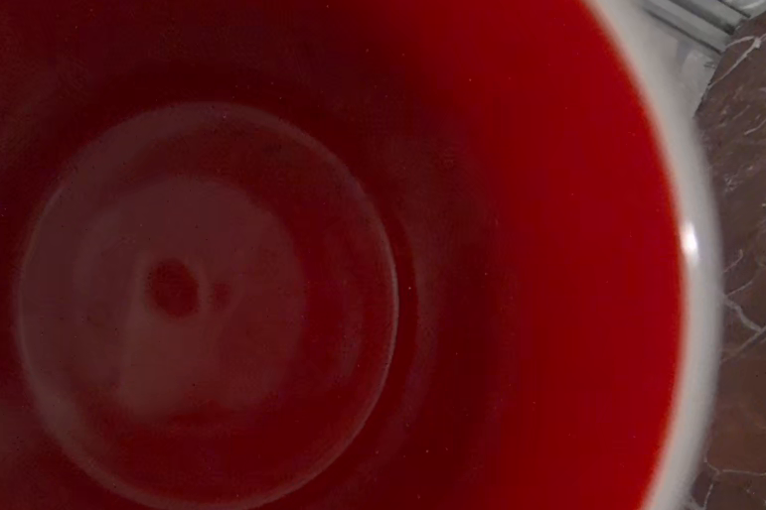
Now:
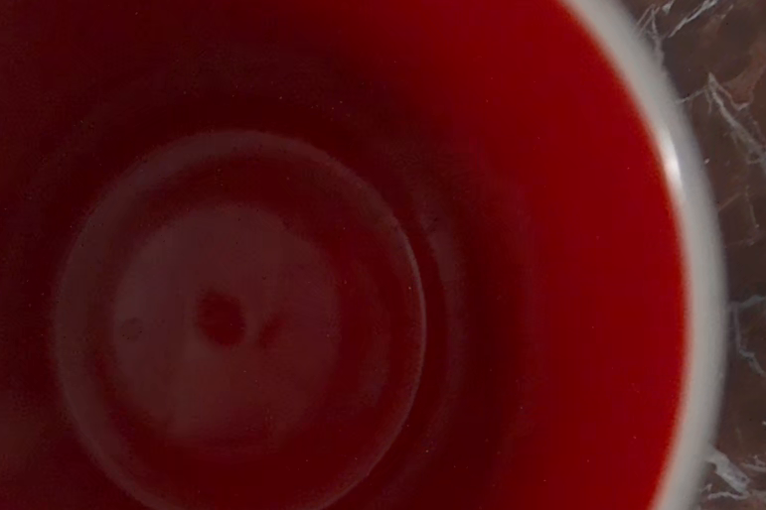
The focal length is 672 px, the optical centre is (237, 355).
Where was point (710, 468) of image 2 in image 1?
out of view
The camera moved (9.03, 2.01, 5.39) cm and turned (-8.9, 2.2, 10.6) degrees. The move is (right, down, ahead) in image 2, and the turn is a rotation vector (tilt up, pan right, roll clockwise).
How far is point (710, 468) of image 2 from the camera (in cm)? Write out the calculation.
Match in image 1: out of view, so can't triangulate
Depth ≈ 25.3 cm
